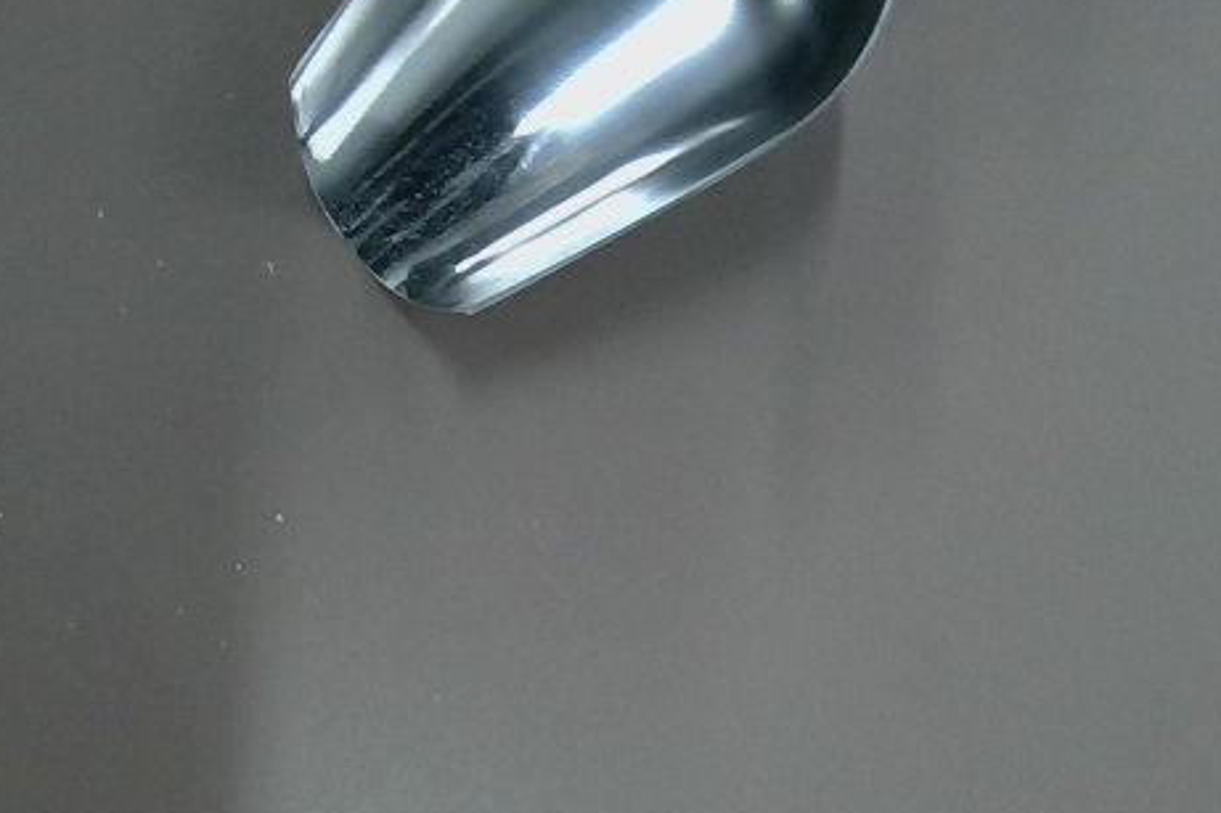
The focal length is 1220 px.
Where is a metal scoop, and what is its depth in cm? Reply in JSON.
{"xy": [546, 70], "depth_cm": 28.4}
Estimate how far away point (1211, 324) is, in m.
0.316
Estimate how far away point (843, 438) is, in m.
0.315
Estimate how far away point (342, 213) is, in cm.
29.9
